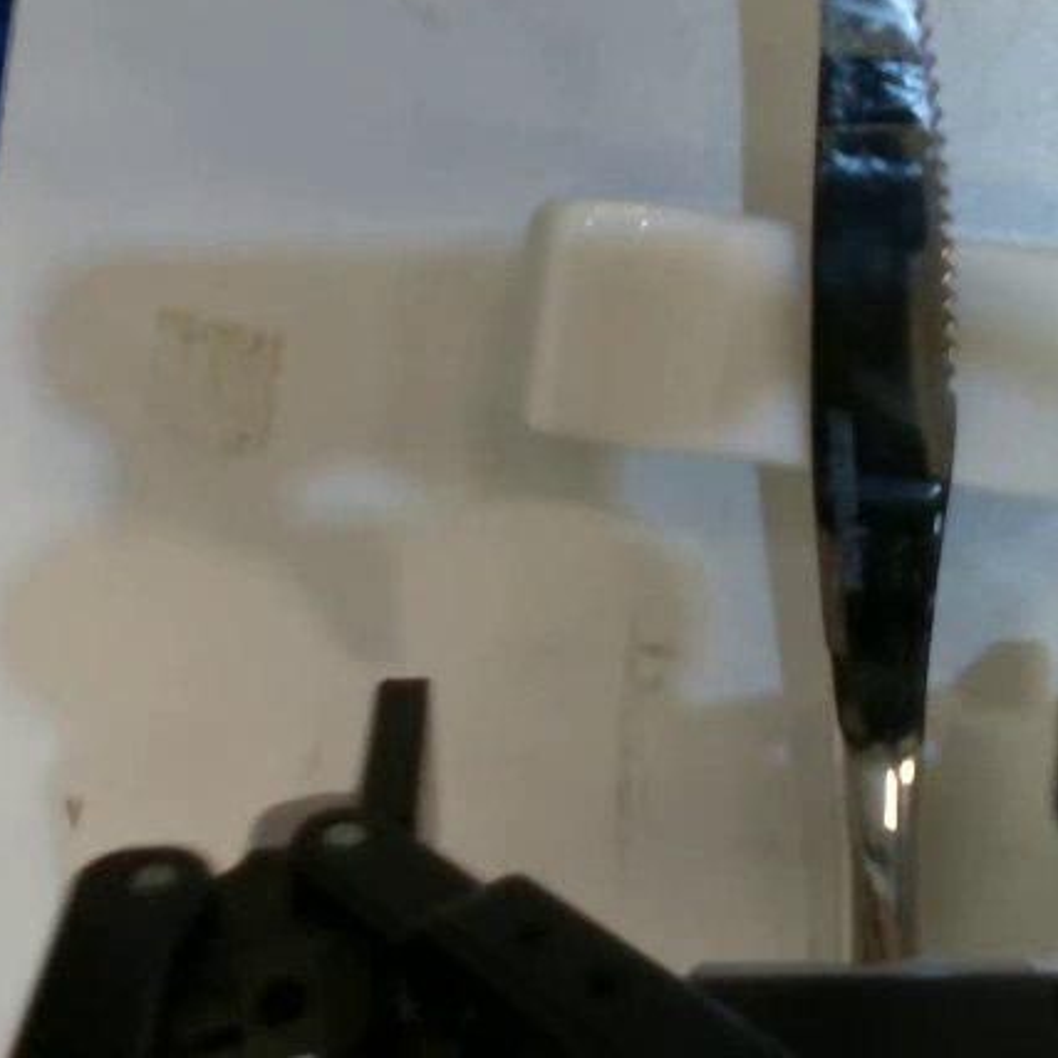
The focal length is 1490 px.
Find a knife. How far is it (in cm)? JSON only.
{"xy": [880, 365], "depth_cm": 19.0}
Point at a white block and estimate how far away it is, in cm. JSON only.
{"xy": [652, 325], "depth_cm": 20.3}
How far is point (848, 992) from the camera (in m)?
0.106
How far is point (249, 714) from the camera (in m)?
0.229
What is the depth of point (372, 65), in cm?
21.5
